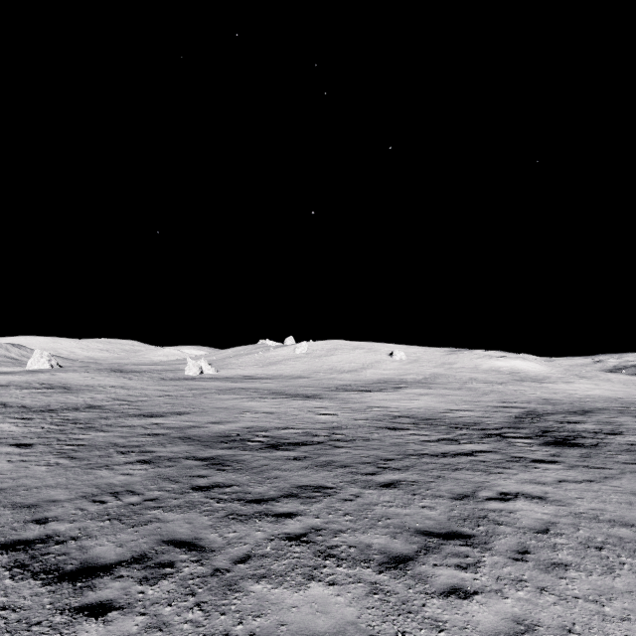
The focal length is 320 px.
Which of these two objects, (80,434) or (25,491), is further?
(80,434)

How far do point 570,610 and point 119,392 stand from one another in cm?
3900

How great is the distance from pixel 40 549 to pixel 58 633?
2.81m

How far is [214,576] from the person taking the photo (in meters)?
5.72

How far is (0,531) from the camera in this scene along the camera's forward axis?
711 centimetres

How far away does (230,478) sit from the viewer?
10531 millimetres

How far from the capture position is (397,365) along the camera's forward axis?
223 feet

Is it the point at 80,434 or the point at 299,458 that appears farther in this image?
the point at 80,434

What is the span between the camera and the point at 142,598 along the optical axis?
5.17 m

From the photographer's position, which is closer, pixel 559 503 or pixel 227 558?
pixel 227 558

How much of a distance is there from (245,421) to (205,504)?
39.4ft

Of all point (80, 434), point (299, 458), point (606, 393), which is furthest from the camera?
point (606, 393)

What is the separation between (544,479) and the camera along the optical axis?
35.8 ft

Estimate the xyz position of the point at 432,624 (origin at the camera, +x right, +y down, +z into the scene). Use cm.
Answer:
(172, 458, 475)

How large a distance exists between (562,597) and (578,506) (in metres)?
4.75

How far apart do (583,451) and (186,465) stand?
681 inches

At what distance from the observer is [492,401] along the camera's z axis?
3228cm

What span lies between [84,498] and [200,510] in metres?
3.47

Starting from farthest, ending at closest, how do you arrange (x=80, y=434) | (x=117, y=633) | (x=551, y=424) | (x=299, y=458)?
1. (x=551, y=424)
2. (x=80, y=434)
3. (x=299, y=458)
4. (x=117, y=633)

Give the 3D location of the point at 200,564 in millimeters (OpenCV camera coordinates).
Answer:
(-2241, 4699, 6051)

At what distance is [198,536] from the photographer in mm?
7043

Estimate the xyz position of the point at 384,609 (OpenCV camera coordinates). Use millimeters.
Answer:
(1044, 4607, 5023)

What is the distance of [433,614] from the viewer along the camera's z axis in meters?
4.94
